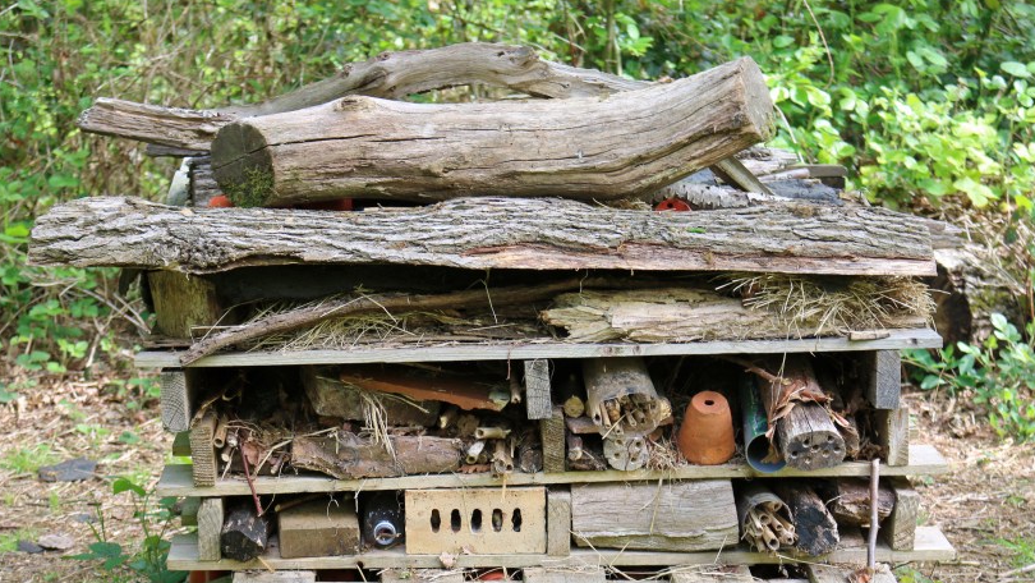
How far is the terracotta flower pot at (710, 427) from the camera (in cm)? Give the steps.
Endpoints: (706, 390), (706, 465)
Real span ≈ 23.6 cm
Span in the image = 465 - 390 = 75 px
Focal length ≈ 1110 px
Depth = focal length * real span / span in the image = 1110 * 23.6 / 75 = 349.3 cm
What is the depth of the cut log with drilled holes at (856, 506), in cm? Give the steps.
Endpoints: (826, 501), (895, 501)
Real span ≈ 22.4 cm
Span in the image = 895 - 826 = 69 px
Depth = focal length * real span / span in the image = 1110 * 22.4 / 69 = 360.3 cm
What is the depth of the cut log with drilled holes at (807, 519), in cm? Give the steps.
Endpoints: (798, 481), (820, 558)
Real span ≈ 25.2 cm
Span in the image = sqrt((820 - 798)^2 + (558 - 481)^2) = 80 px
Depth = focal length * real span / span in the image = 1110 * 25.2 / 80 = 349.6 cm
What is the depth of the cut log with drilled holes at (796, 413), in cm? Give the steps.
Endpoints: (778, 358), (817, 470)
Real span ≈ 36.0 cm
Span in the image = sqrt((817 - 778)^2 + (470 - 358)^2) = 119 px
Depth = focal length * real span / span in the image = 1110 * 36.0 / 119 = 335.8 cm
